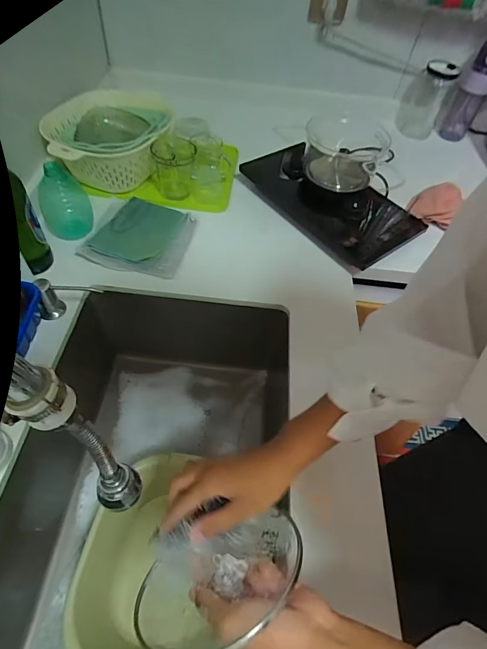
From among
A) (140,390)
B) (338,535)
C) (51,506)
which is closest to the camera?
(338,535)

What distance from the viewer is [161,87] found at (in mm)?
1034

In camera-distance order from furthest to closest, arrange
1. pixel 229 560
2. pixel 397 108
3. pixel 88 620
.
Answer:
1. pixel 397 108
2. pixel 88 620
3. pixel 229 560

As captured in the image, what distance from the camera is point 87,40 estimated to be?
95.5 centimetres

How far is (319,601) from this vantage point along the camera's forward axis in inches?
12.06

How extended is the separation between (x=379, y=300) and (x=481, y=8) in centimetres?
70.0

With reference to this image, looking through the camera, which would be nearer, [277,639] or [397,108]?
[277,639]

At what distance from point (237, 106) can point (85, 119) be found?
1.610 feet

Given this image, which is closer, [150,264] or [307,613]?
[307,613]

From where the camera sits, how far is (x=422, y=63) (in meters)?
0.950

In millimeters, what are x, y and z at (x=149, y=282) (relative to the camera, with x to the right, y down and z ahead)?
(-162, -72, 639)

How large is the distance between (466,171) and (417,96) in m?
0.287

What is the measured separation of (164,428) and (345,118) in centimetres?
100.4

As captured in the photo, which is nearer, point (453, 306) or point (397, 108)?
point (453, 306)

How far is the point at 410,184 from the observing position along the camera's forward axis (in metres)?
1.156

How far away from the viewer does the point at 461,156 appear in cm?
109.9

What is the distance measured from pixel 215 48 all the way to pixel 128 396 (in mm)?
952

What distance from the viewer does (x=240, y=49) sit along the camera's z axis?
993mm

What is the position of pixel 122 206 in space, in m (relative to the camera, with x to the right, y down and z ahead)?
(-0.243, -0.236, 0.743)

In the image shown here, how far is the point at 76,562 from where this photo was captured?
58.5 centimetres

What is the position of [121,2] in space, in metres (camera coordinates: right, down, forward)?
(-0.279, -0.738, 0.848)

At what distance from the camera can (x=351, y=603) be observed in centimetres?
40.7

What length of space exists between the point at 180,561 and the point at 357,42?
115.4 cm
